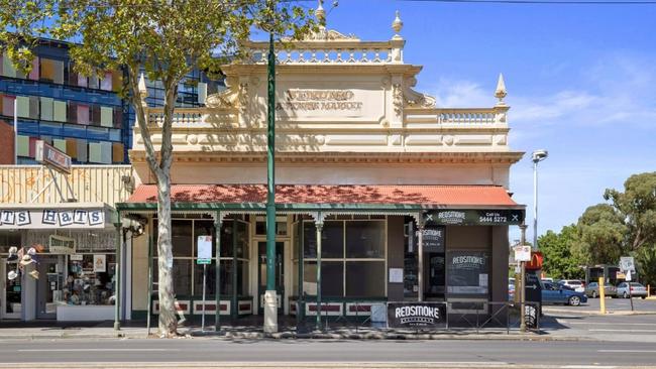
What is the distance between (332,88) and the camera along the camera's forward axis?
84.1 feet

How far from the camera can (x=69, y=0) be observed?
19.2 m

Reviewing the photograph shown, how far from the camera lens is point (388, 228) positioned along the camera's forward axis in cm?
2495

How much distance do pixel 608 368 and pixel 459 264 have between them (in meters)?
11.8

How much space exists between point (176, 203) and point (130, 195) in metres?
3.32

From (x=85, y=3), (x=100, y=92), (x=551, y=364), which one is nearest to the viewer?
(x=551, y=364)

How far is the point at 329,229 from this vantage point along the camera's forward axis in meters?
25.4

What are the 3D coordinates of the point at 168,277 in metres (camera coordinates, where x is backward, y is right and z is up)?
(-20.50, -4.35, -2.54)

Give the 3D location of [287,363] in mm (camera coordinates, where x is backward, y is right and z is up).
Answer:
(-13445, -730, -3198)

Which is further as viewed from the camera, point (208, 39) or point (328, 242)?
point (328, 242)

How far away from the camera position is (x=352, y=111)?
2558 cm

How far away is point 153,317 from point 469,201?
10904 millimetres

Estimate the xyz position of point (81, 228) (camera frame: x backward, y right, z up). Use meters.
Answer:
(-22.91, -7.50, -1.34)

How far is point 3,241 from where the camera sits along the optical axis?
2620 cm

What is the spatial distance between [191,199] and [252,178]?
2.49 meters

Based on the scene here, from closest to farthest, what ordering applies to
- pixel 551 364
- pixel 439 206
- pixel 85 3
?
1. pixel 551 364
2. pixel 85 3
3. pixel 439 206

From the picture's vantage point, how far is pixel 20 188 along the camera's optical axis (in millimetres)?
25750

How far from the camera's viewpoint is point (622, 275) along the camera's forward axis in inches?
1490

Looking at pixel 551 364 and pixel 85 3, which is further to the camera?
pixel 85 3

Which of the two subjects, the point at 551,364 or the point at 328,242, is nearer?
the point at 551,364

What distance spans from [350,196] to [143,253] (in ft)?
24.0

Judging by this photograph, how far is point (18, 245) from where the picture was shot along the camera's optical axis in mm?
26141

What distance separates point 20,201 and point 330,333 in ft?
38.9
